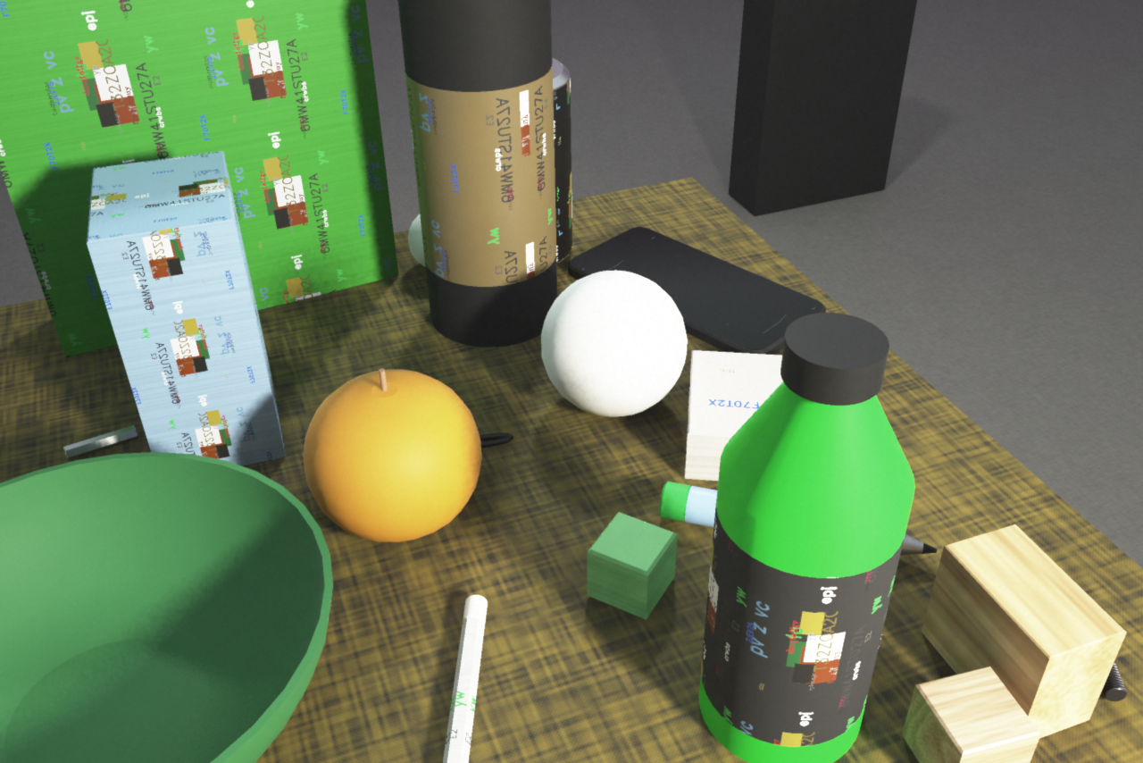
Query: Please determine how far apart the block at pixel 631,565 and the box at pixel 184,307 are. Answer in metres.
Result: 0.225
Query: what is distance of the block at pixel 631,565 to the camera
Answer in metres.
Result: 0.432
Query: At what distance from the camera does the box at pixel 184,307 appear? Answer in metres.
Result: 0.472
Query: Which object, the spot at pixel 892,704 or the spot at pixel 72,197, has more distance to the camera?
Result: spot at pixel 72,197
